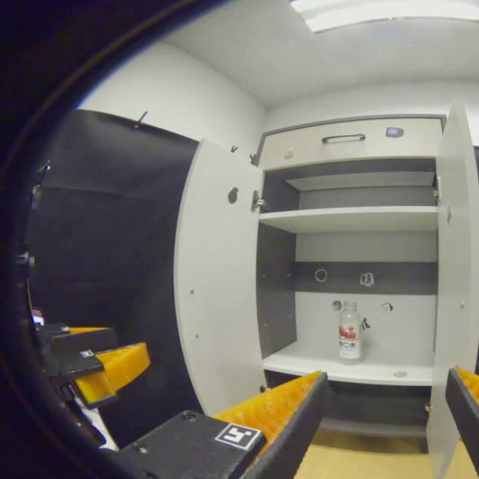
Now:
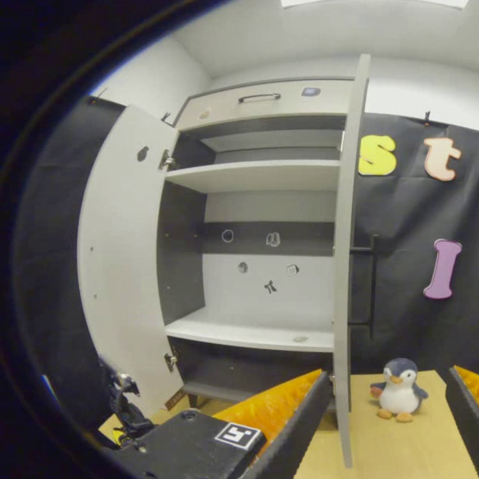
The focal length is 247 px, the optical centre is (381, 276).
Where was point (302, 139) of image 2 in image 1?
[389, 180]
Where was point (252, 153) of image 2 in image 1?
[338, 194]
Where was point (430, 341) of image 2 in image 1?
out of view
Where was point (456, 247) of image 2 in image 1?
out of view
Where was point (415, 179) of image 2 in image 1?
out of view
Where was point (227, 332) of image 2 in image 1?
[328, 369]
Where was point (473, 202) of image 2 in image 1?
out of view
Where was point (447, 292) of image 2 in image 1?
out of view
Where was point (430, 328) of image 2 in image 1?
out of view
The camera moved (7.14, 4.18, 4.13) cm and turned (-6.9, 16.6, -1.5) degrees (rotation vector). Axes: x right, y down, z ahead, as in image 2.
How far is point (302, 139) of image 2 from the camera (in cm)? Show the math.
In image 1: (389, 180)
Lens distortion: too large to triangulate
Estimated depth: about 61.3 cm
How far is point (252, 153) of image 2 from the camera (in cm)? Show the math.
In image 1: (338, 194)
Lens distortion: too large to triangulate
Estimated depth: about 65.2 cm
